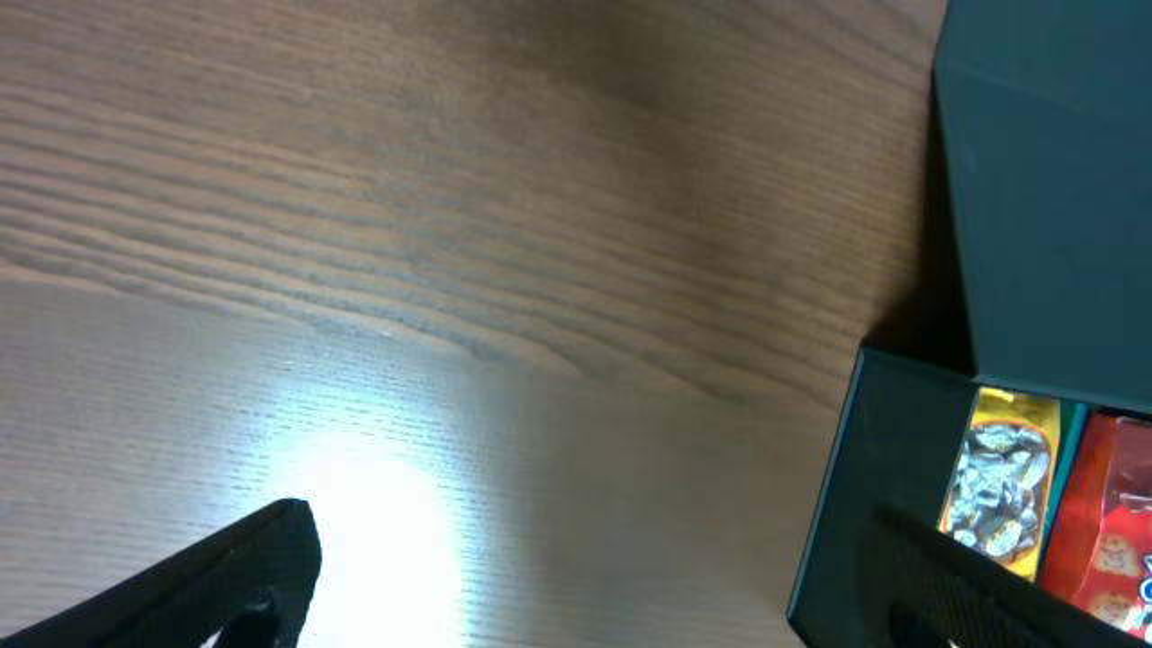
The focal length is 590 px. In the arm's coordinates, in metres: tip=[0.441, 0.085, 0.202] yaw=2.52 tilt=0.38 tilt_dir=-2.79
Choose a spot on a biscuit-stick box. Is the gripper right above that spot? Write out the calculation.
Biscuit-stick box: at (1098, 560)
Where the gripper would land: (486, 334)
Gap right in the picture ~ 0.324 m
Gap up in the picture ~ -0.121 m
Picture right, in the arm's axes = (cos(yaw), sin(yaw)) = (cos(2.52), sin(2.52)) = (-0.813, 0.582)
Picture up, in the arm's axes = (-sin(yaw), cos(yaw)) = (-0.582, -0.813)
Move = gap right * picture right + gap up * picture up = 0.324 * (-0.813, 0.582) + (-0.121) * (-0.582, -0.813) = (-0.193, 0.287) m
New position = tip + move = (0.441, 0.085) + (-0.193, 0.287) = (0.248, 0.372) m
Distance to move = sqrt((-0.193)**2 + 0.287**2) = 0.346 m
Lined up (within 0.02 m)? 0.346 >= 0.02, so no
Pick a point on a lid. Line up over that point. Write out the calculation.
Lid: at (1041, 60)
Where the gripper would land: (486, 334)
Gap right in the picture ~ 0.322 m
Gap up in the picture ~ 0.157 m
Picture right, in the arm's axes = (cos(yaw), sin(yaw)) = (cos(2.52), sin(2.52)) = (-0.813, 0.582)
Picture up, in the arm's axes = (-sin(yaw), cos(yaw)) = (-0.582, -0.813)
Move = gap right * picture right + gap up * picture up = 0.322 * (-0.813, 0.582) + 0.157 * (-0.582, -0.813) = (-0.353, 0.060) m
New position = tip + move = (0.441, 0.085) + (-0.353, 0.060) = (0.088, 0.145) m
Distance to move = sqrt((-0.353)**2 + 0.060**2) = 0.358 m
Lined up to begin with (within 0.02 m)? 0.358 >= 0.02, so no
